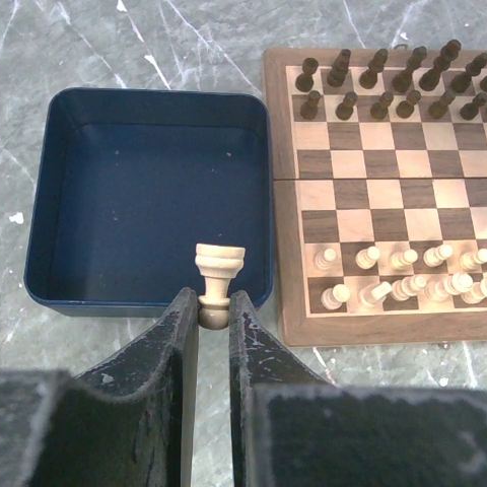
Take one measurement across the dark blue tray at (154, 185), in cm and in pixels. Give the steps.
Actual size ≈ 19.1 cm
Edge pixels: (149, 90), (149, 315)
Size in the image = 315 − 90 = 225 px
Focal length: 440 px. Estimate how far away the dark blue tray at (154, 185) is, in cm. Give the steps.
Distance from the camera = focal length × actual size / size in the image = 440 × 19.1 / 225 = 37.4 cm
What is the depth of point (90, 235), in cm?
38.9
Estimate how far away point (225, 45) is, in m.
0.458
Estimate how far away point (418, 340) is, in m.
0.357
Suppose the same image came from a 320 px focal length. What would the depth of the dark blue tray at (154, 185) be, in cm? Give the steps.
Distance from the camera = focal length × actual size / size in the image = 320 × 19.1 / 225 = 27.2 cm
